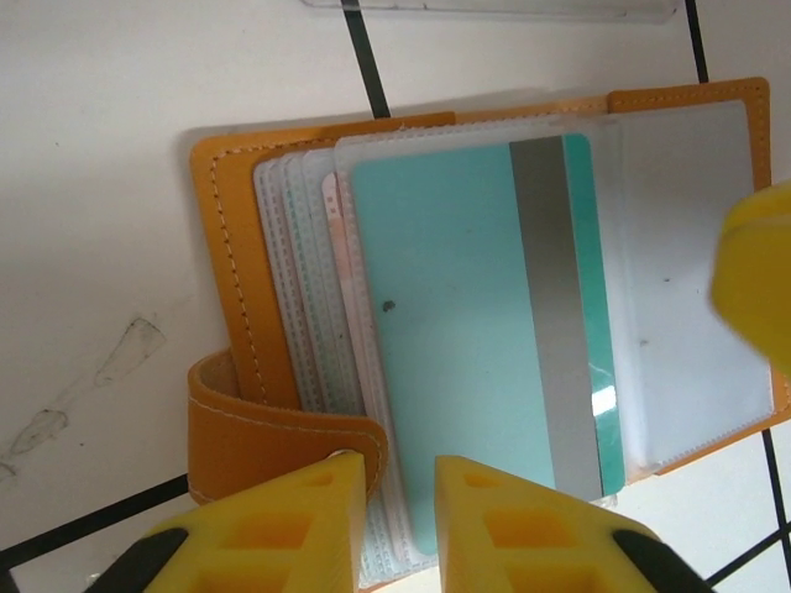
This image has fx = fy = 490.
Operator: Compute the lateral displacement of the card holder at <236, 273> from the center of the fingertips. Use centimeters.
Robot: It's 3.2 centimeters left.
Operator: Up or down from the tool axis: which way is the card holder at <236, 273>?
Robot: Shift up.
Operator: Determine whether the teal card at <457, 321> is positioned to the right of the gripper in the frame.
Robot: Yes
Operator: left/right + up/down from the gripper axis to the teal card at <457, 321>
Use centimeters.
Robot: You'd move 1.2 centimeters right and 2.2 centimeters up.
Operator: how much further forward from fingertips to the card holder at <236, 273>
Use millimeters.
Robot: Roughly 19 millimeters ahead of the tips.
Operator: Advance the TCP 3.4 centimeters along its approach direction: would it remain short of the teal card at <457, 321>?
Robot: No
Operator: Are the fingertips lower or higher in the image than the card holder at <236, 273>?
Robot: In the image, the fingertips appear lower than the card holder at <236, 273>.
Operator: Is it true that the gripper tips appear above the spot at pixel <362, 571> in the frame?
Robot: Yes.
